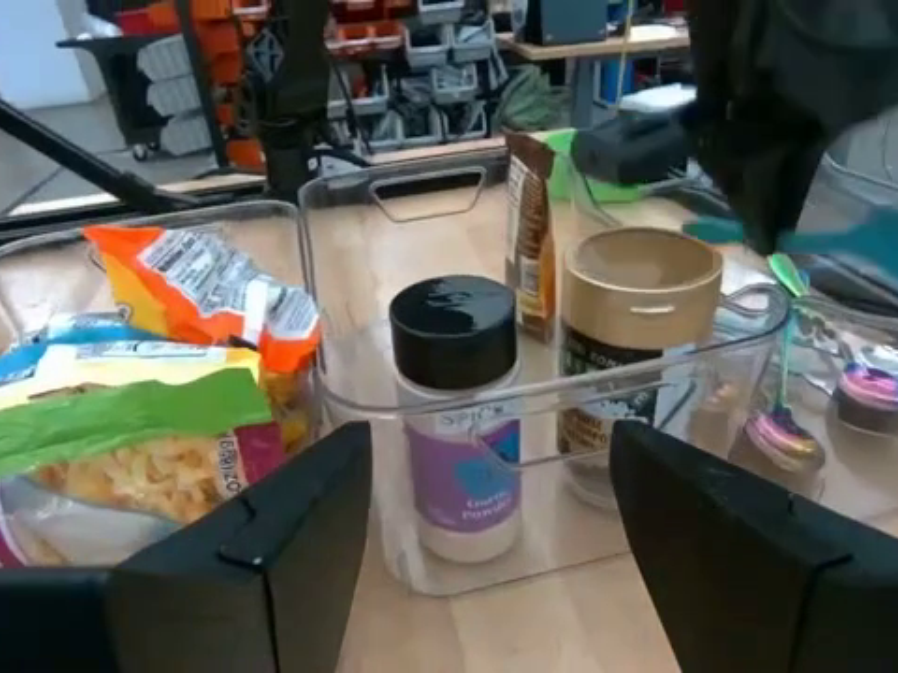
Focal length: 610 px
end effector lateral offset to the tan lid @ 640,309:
Right by 6.2 cm.
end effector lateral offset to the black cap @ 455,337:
Left by 0.3 cm.
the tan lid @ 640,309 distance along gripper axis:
10.6 cm.
